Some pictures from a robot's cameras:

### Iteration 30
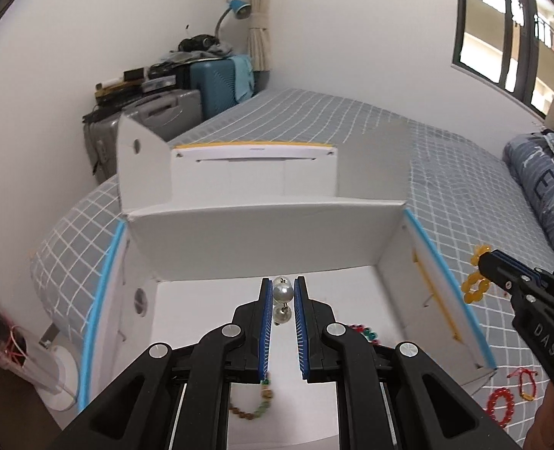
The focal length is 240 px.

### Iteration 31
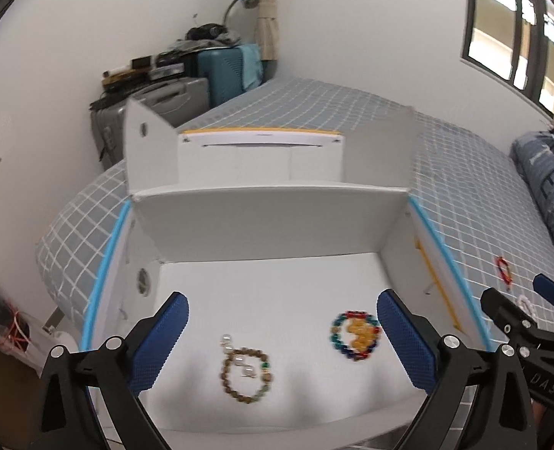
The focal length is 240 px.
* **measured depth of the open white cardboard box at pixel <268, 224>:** 27.3 cm
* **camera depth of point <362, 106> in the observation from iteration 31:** 90.4 cm
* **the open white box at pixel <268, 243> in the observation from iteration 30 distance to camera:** 27.2 cm
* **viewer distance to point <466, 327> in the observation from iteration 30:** 15.5 cm
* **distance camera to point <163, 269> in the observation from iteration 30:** 27.5 cm
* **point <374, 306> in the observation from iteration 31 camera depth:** 27.5 cm
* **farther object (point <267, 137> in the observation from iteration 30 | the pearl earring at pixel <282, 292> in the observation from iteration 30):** point <267, 137> in the observation from iteration 30
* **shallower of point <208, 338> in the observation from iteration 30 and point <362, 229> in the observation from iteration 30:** point <208, 338> in the observation from iteration 30
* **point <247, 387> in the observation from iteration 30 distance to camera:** 20.3 cm
